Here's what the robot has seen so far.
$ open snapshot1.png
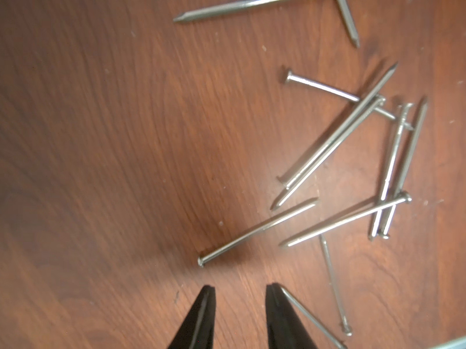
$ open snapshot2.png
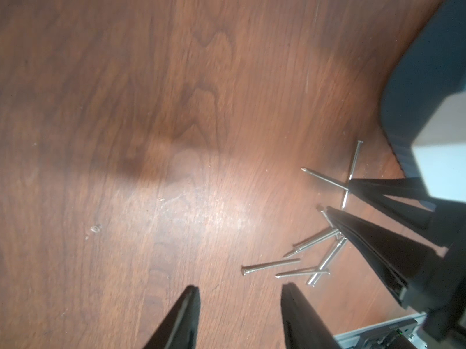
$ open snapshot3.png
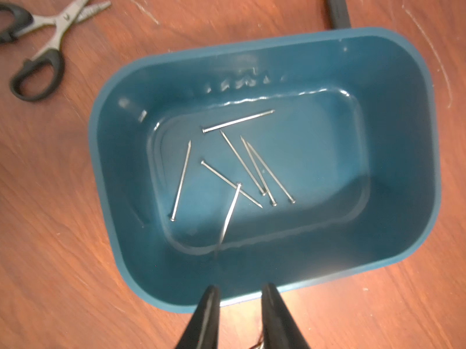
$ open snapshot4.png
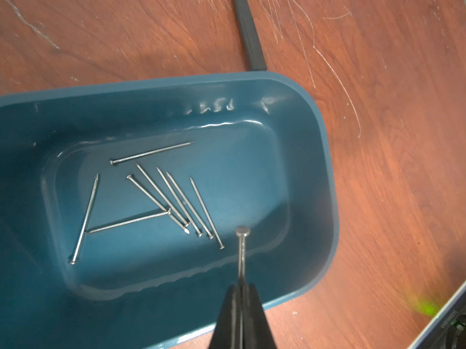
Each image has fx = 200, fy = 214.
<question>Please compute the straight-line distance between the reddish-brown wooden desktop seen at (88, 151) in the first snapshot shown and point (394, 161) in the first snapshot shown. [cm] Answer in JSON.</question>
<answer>{"answer_cm": 16.1}</answer>
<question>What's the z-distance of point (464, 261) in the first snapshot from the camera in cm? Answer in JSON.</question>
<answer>{"answer_cm": 12.4}</answer>
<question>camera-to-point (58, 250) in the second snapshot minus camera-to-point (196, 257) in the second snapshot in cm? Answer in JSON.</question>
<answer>{"answer_cm": -3.9}</answer>
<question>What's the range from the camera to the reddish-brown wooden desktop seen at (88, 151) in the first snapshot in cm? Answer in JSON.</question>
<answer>{"answer_cm": 10.0}</answer>
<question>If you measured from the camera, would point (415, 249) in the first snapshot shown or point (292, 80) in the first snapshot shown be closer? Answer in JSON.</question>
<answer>{"answer": "point (292, 80) in the first snapshot shown"}</answer>
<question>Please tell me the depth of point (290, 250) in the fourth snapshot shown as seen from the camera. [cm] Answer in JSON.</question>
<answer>{"answer_cm": 19.6}</answer>
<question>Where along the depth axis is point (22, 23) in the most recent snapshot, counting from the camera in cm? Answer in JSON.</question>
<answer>{"answer_cm": 15.3}</answer>
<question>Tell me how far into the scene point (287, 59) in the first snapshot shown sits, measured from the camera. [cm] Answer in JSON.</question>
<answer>{"answer_cm": 9.2}</answer>
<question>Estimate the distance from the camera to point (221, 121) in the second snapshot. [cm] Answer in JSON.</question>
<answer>{"answer_cm": 14.2}</answer>
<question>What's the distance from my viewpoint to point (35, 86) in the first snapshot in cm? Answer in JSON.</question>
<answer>{"answer_cm": 9.2}</answer>
